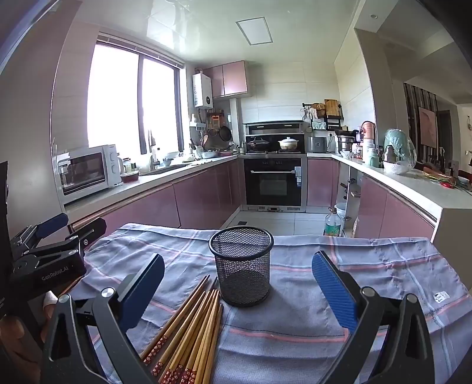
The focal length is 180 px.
[request] Is the bottle at (333,221) lost if only the right half of the frame is kept?
[reply] no
[request] Starting from the centre of the picture, which direction leads toward the bottle at (333,221), left or right?
[reply] right
